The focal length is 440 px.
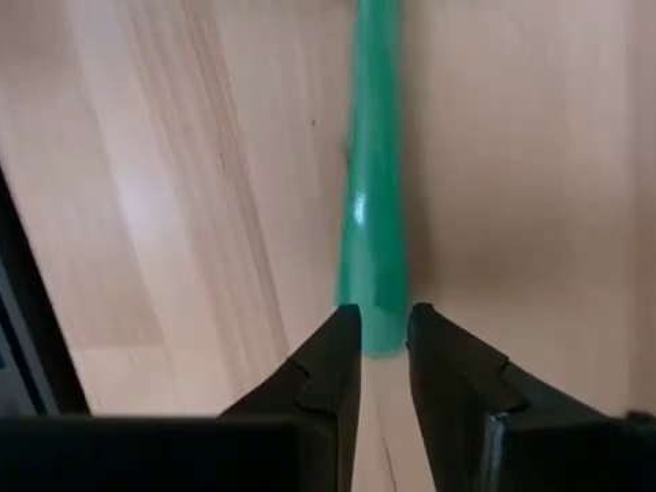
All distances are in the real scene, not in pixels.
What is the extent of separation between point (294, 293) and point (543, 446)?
9.7 cm

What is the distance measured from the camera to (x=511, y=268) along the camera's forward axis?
0.12 metres

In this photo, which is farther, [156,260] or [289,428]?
[156,260]

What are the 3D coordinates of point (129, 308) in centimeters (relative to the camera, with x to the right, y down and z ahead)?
(-6.9, 2.2, 15.9)

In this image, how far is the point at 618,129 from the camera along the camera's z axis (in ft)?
0.33

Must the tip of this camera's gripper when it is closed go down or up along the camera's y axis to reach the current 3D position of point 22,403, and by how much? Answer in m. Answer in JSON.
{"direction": "down", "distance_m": 0.045}

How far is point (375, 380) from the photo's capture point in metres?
0.14

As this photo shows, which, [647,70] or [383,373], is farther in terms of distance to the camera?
[383,373]

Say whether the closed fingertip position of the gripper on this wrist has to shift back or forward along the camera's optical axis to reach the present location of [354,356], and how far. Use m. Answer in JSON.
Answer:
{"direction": "back", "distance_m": 0.032}

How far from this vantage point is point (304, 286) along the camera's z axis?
136 mm

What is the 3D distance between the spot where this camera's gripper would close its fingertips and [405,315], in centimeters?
1.7

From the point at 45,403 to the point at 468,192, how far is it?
178mm

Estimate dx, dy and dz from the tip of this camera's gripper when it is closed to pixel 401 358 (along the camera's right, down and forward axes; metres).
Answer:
(0.007, 0.015, 0.025)

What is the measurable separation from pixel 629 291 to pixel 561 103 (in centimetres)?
5.0

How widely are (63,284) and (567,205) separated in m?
0.17

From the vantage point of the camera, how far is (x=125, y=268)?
0.506 feet

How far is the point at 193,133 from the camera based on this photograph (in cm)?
13.1

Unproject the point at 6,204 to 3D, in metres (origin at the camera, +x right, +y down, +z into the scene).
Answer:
(-0.114, -0.015, 0.162)

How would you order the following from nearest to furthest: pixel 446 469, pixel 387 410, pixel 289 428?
1. pixel 289 428
2. pixel 446 469
3. pixel 387 410

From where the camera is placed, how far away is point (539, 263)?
113 mm

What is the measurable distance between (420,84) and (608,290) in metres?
0.07

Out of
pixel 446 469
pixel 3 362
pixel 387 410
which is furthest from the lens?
pixel 3 362

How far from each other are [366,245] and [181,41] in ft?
0.25

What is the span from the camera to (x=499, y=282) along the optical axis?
4.63 inches

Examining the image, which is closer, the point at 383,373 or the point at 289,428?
the point at 289,428

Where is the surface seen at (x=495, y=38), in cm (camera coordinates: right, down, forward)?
(3.8, -4.7, 10.1)

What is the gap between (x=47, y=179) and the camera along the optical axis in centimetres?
15.2
